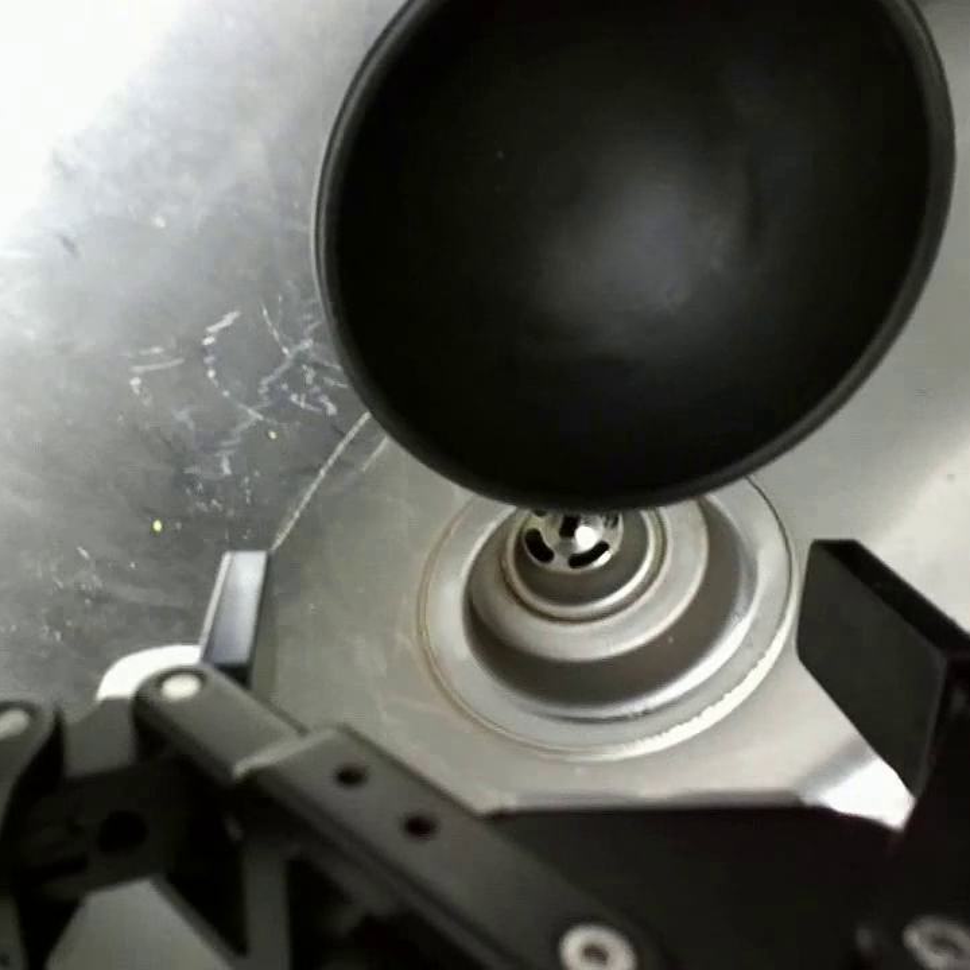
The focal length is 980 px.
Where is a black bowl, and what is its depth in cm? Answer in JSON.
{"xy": [640, 229], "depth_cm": 23.3}
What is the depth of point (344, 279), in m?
0.195
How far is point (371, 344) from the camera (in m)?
0.204
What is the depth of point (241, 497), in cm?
28.1
